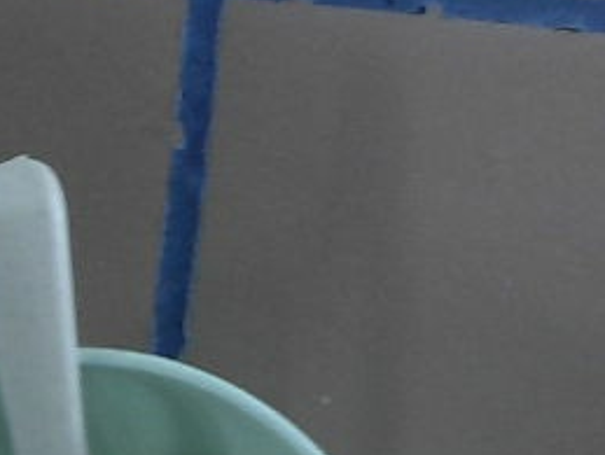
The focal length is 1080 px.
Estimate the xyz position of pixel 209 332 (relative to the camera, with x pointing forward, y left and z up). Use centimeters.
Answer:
(28.0, 2.4, -2.7)

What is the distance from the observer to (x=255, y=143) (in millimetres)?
283

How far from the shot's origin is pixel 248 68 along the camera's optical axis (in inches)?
11.19

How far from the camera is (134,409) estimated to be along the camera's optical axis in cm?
24.8

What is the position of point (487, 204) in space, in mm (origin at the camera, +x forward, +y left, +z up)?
(285, -48, 6)

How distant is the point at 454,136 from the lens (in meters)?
0.29

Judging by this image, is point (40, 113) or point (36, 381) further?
point (40, 113)

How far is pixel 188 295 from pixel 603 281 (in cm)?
10.8

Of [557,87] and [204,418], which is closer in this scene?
[204,418]

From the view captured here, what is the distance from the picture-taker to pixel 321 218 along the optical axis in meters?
0.28

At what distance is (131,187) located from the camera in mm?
281

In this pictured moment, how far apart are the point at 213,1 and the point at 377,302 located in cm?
9.1

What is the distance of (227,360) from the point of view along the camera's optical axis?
27.9 centimetres

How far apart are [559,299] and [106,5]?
0.14 m

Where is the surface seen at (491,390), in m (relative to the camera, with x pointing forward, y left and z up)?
(0.282, -0.048, -0.041)

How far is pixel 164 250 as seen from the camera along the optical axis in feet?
0.92

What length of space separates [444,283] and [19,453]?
0.370 feet

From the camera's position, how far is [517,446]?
0.924ft

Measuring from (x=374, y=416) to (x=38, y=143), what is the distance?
11.2 cm

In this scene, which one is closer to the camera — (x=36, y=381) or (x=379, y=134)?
(x=36, y=381)

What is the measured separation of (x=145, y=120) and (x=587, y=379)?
132 mm
